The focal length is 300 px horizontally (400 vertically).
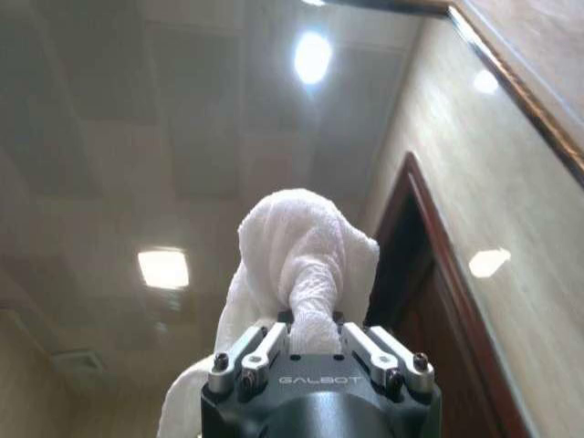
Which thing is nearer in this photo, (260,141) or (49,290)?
(260,141)

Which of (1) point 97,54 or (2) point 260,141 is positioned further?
(2) point 260,141

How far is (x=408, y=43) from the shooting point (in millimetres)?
1035

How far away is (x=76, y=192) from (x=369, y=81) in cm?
121.7

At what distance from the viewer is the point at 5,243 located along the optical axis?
1318mm

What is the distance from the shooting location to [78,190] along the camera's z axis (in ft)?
3.941

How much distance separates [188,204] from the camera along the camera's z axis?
1.326 metres

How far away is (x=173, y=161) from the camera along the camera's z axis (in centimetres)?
118.2

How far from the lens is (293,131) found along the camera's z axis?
46.43 inches

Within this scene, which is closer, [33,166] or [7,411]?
[33,166]

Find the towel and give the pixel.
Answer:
[297, 265]

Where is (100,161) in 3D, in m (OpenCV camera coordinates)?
(-0.753, -0.178, 1.135)

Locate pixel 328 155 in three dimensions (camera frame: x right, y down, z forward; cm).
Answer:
(13.8, -21.6, 127.3)

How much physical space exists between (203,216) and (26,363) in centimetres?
138.8

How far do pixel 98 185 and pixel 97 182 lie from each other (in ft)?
0.043

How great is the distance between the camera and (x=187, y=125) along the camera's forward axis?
109.9 centimetres

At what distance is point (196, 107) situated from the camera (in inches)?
41.80

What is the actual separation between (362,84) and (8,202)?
4.774 ft
